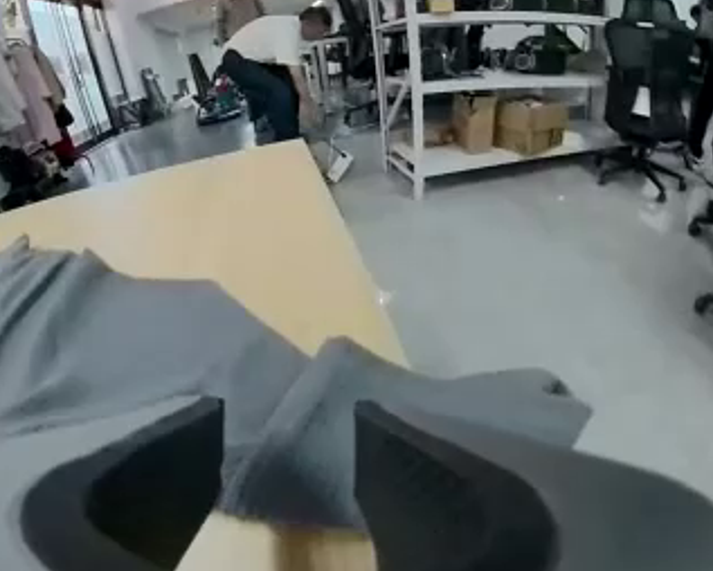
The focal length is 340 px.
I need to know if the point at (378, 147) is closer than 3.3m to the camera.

Yes

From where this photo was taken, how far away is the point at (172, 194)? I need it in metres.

0.41

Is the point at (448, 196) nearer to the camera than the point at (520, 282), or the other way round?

point at (520, 282)

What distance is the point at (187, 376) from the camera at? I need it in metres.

0.16

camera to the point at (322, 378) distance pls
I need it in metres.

0.14

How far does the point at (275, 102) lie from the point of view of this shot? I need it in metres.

1.84

